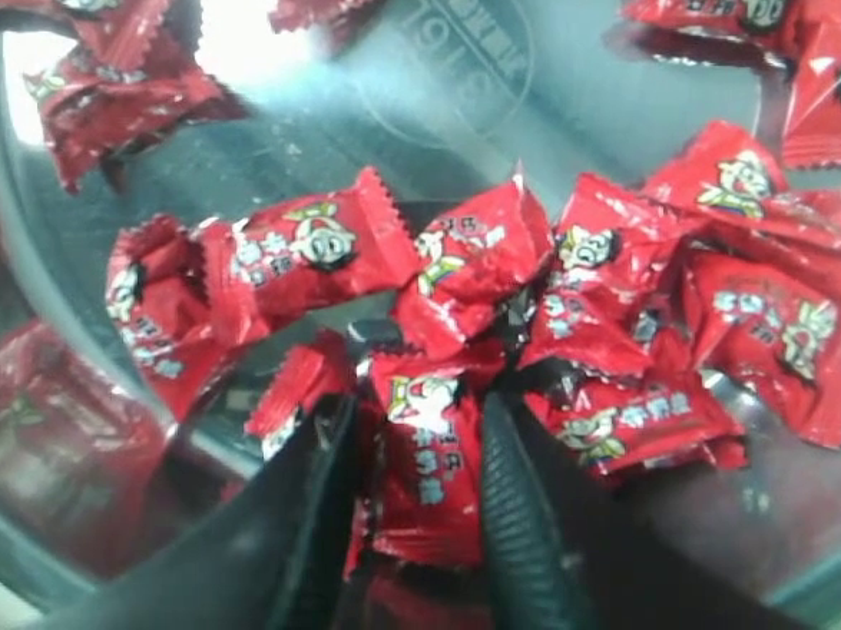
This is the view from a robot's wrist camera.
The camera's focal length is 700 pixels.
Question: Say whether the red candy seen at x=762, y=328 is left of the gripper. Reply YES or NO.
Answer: NO.

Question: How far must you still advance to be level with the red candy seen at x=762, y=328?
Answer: Around 1.4 centimetres forward.

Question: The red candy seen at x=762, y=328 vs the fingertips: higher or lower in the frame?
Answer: The red candy seen at x=762, y=328 is higher in the frame.

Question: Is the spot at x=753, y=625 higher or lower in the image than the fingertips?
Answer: In the image, the spot at x=753, y=625 appears lower than the fingertips.

